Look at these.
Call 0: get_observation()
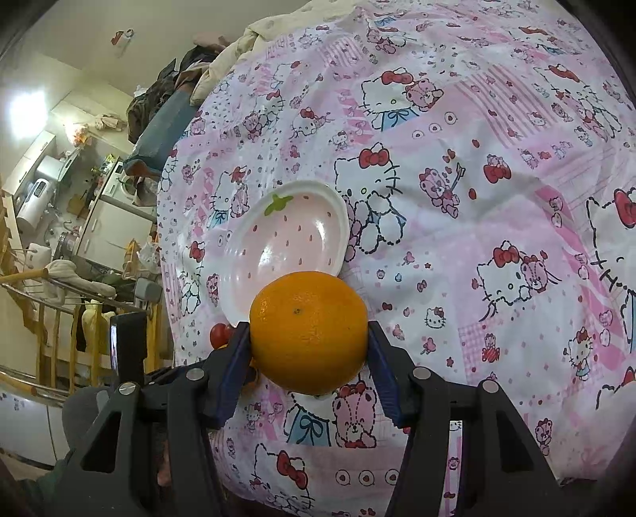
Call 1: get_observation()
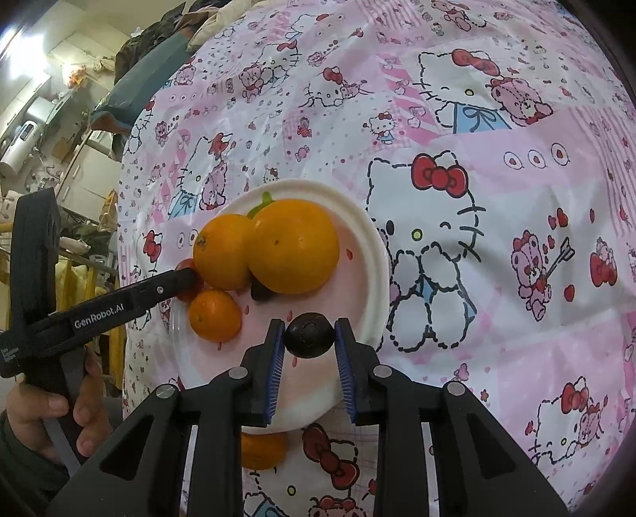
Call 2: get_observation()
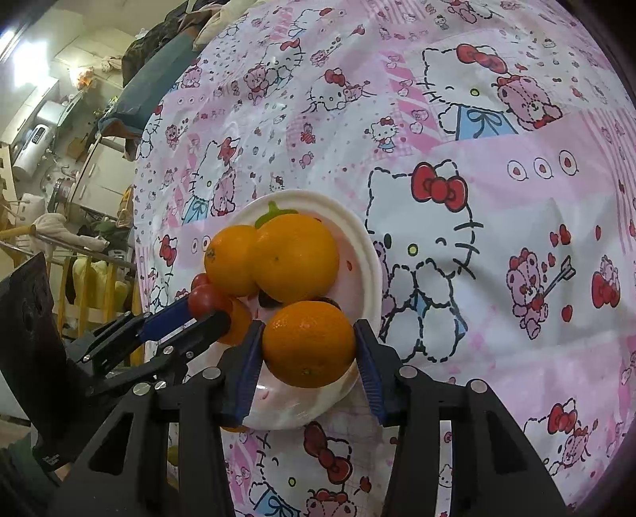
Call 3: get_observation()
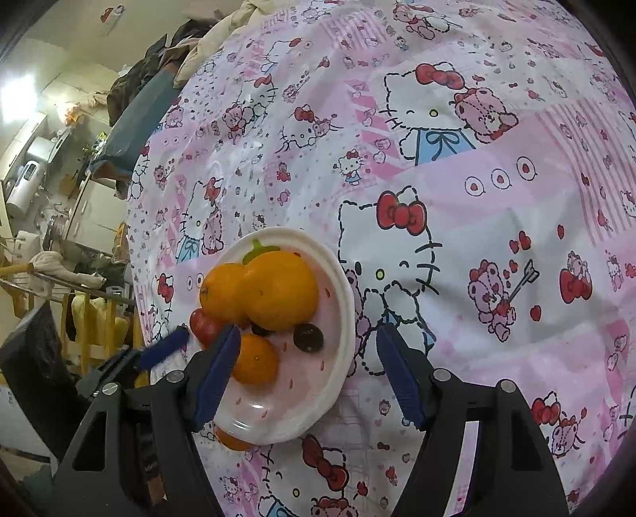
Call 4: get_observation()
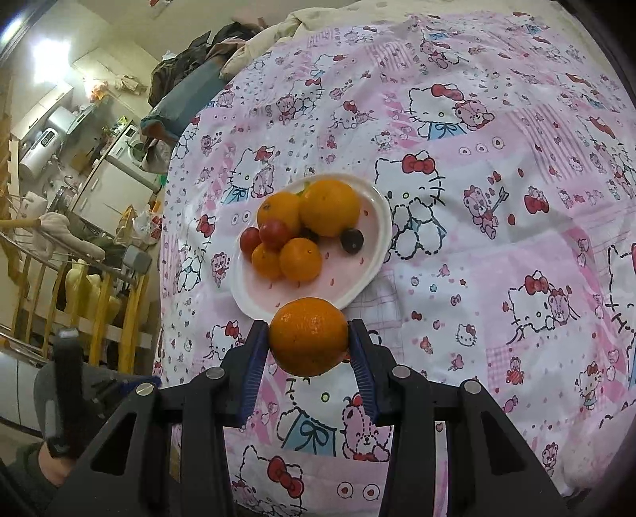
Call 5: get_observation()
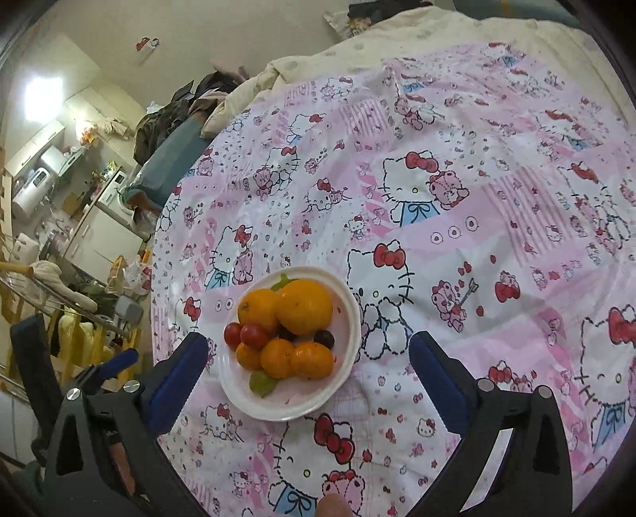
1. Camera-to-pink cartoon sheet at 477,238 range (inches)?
8.4 inches
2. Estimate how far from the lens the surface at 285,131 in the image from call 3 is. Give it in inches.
9.5 inches
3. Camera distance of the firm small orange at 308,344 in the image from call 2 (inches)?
3.8 inches
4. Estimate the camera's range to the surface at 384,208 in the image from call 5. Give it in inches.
12.2 inches
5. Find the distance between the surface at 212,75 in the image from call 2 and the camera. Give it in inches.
14.3 inches
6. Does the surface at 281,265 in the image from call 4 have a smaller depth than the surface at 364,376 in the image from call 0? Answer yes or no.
no
